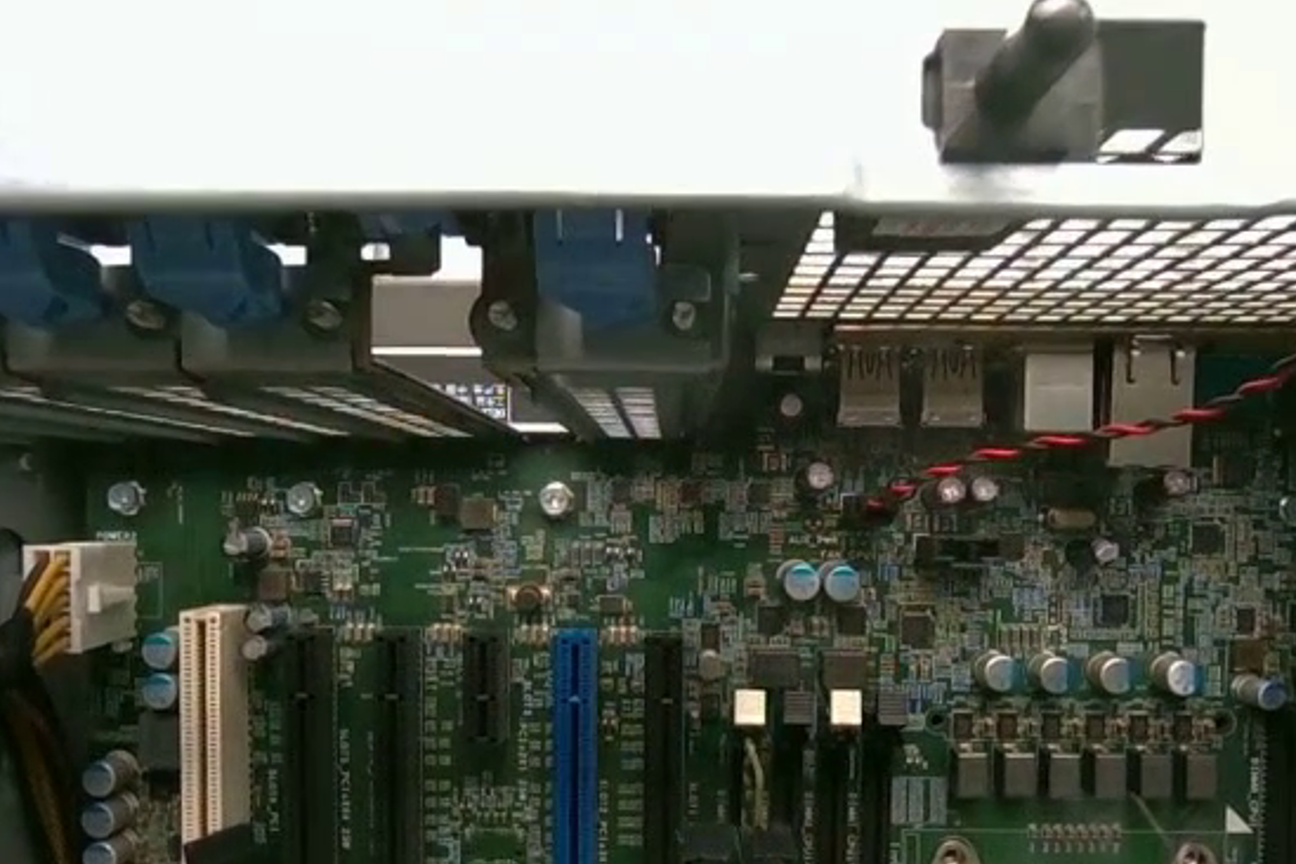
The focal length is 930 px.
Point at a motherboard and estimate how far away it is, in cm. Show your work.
Position in the image: (475, 678)
Edge pixels: (93, 768), (1264, 735)
Size in the image = √((1264 - 93)² + (768 - 735)²) = 1171 px
Actual size ≈ 27.2 cm
Distance from the camera = focal length × actual size / size in the image = 930 × 27.2 / 1171 = 21.6 cm
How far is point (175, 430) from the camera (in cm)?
18.2
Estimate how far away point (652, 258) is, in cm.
9.8
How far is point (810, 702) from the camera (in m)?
0.20
